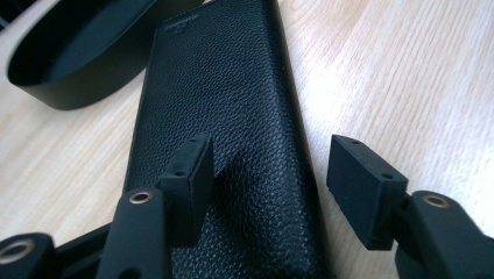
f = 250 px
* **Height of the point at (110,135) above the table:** 0.0 inches
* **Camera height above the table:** 4.4 inches
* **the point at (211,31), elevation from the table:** 0.7 inches
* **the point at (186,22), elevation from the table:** 0.7 inches
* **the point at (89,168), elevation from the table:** 0.0 inches
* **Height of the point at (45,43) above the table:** 0.7 inches
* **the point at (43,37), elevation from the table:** 0.8 inches
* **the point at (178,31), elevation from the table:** 0.7 inches
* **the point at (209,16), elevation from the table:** 0.7 inches
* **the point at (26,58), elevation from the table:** 0.9 inches
